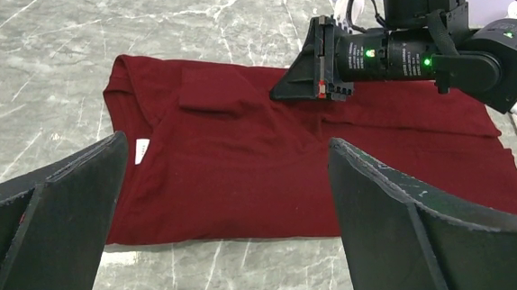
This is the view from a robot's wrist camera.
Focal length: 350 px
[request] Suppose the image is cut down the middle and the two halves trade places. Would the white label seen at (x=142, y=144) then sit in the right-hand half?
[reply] Yes.
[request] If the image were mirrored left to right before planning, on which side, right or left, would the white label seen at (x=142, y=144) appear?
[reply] Right.
